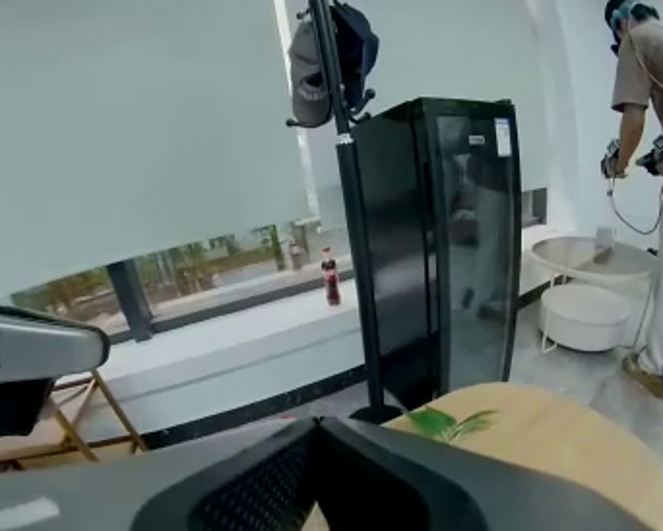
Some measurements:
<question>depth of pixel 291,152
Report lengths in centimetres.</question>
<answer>The camera is separated from pixel 291,152 by 112.4 cm.</answer>
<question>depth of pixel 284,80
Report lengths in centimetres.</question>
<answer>The camera is separated from pixel 284,80 by 104.3 cm.</answer>
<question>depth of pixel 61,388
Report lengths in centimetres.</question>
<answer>The camera is separated from pixel 61,388 by 70.4 cm.</answer>
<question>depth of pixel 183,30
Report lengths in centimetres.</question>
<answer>The camera is separated from pixel 183,30 by 85.7 cm.</answer>
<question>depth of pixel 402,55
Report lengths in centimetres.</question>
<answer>The camera is separated from pixel 402,55 by 114.9 cm.</answer>
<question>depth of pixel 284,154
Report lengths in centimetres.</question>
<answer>The camera is separated from pixel 284,154 by 111.3 cm.</answer>
